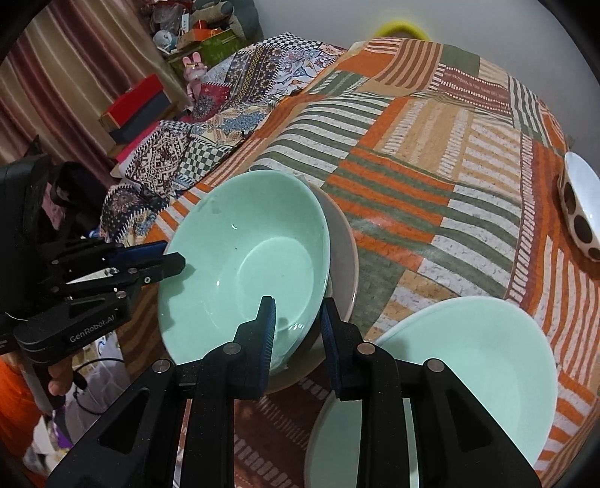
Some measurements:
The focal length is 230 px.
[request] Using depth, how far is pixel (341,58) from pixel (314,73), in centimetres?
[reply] Around 9.7cm
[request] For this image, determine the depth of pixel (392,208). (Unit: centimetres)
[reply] Around 18.9cm
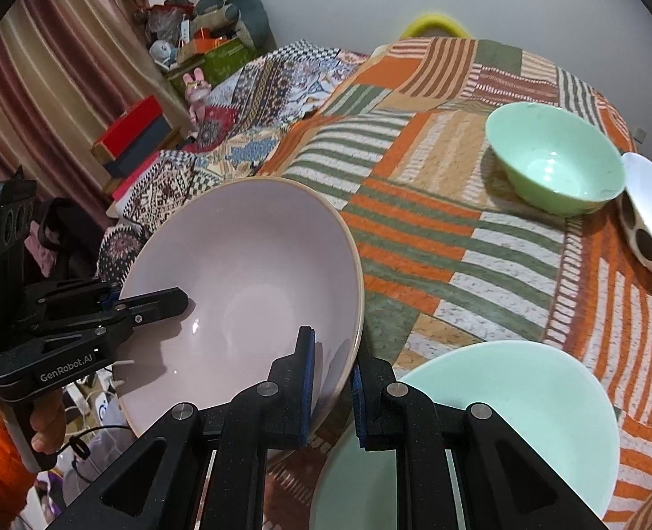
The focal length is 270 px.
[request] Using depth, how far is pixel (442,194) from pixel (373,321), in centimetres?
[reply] Around 13.5cm
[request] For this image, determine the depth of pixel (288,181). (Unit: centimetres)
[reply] Around 14.1cm
